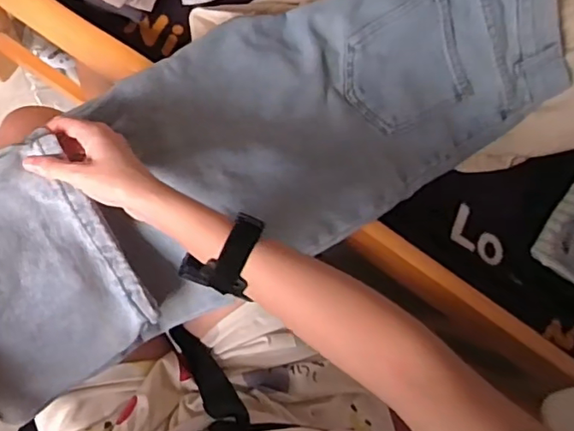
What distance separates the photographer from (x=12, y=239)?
45.3 centimetres

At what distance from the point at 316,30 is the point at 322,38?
0.039ft

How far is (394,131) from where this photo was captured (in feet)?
2.131

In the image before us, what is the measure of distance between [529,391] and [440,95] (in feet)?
1.284

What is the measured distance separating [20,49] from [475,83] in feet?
2.189

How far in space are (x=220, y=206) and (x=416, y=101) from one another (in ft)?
0.889

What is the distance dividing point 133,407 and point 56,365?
8.2 centimetres

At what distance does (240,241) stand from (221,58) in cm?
23.5

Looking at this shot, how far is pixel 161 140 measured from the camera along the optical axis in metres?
0.516

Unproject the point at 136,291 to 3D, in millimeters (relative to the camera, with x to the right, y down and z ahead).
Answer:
(-139, 69, 492)

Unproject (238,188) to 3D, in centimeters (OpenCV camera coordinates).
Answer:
(-5.2, -2.8, 54.8)

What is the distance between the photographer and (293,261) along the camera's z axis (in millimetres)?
417

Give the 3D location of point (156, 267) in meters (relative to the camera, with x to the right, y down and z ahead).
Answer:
(-0.132, 0.051, 0.538)

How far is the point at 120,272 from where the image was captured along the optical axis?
500 mm

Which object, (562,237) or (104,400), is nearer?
(104,400)

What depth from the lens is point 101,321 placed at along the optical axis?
0.485 m

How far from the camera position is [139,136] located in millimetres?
514

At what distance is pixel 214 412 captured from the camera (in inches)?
19.49

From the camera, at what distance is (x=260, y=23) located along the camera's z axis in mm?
591
